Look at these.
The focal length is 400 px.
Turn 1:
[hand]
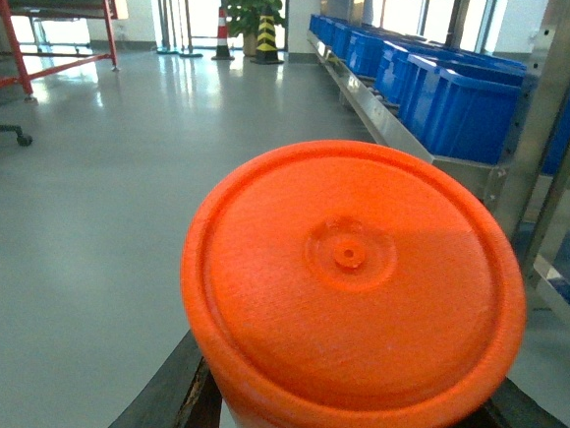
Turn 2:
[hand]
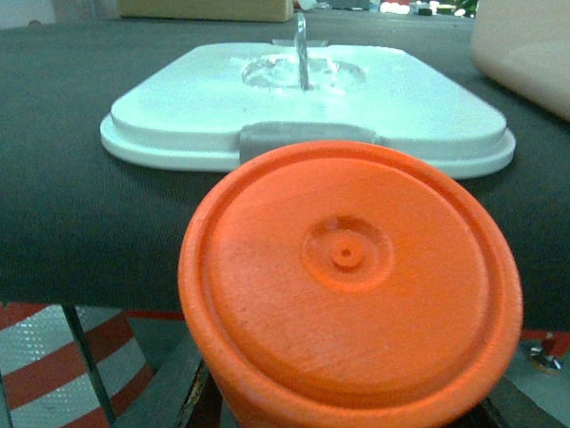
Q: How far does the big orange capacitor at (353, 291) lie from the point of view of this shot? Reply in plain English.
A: Depth: 6.0 centimeters.
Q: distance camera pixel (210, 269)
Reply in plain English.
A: The camera is 6.0 centimeters from pixel (210, 269).
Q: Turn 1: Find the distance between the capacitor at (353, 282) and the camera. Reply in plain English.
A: Somewhere near 6.2 centimeters.
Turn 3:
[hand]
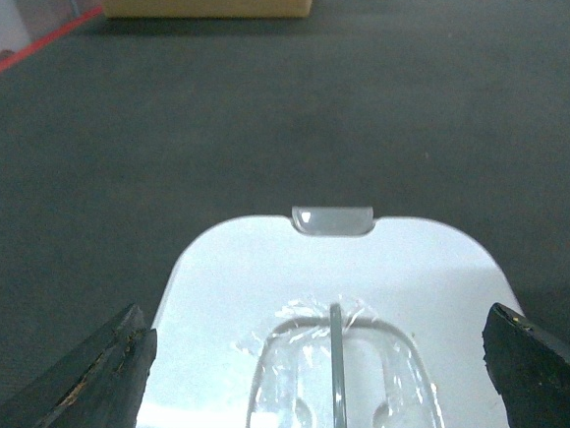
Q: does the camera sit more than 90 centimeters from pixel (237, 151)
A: Nope
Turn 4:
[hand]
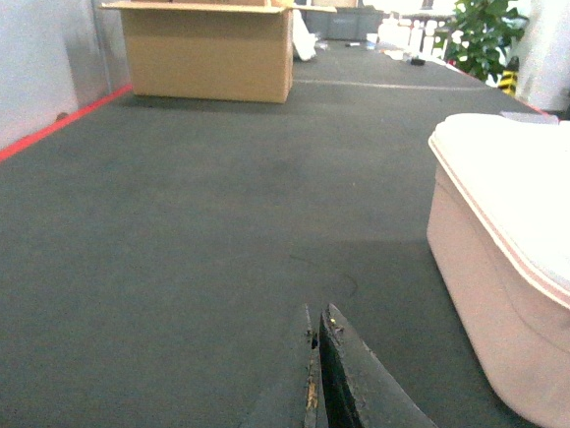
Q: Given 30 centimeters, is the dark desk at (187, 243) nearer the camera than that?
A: Nope
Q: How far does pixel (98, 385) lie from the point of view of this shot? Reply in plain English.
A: Somewhere near 32.2 centimeters.
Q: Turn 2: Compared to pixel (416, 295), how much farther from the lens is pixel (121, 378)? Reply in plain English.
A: 60.1 centimeters farther.
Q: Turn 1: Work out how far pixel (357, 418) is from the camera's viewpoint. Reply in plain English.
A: About 5.6 centimeters from the camera.
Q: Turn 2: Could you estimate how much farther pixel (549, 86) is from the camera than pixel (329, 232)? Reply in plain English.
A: It's 20.7 centimeters deeper.
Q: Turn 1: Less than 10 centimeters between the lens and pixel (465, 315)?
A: Yep
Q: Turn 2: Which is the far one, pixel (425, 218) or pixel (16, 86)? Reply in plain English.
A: That's pixel (16, 86).
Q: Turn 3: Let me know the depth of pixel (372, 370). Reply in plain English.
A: Roughly 23.1 centimeters from the viewpoint.
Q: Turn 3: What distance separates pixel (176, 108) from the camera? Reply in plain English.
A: Roughly 55.4 centimeters.
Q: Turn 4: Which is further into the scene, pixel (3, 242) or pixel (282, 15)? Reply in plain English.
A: Probably pixel (282, 15).
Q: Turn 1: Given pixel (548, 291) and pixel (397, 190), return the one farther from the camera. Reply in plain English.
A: Pixel (548, 291), I'd say.
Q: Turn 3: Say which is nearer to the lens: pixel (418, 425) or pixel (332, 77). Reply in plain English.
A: The closer one is pixel (418, 425).
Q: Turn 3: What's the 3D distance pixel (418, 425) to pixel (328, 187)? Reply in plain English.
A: I'd say 24.5 centimeters.
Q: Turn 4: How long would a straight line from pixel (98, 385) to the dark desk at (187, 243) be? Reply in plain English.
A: Approximately 21.7 centimeters.
